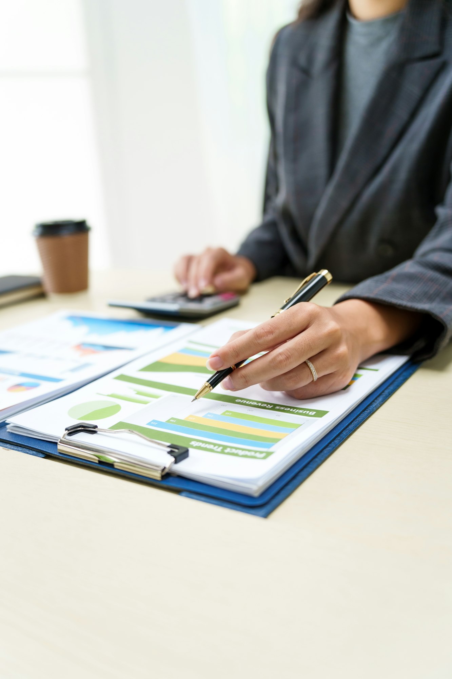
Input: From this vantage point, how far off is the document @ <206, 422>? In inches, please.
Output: 26.4 in
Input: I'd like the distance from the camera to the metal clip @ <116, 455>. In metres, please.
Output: 0.631 m
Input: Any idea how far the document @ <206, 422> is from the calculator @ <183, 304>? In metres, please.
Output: 0.295 m
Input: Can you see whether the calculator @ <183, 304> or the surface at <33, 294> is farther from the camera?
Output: the surface at <33, 294>
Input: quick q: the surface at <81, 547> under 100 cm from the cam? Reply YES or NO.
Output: YES
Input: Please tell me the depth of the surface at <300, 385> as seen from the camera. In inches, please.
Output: 27.5 in
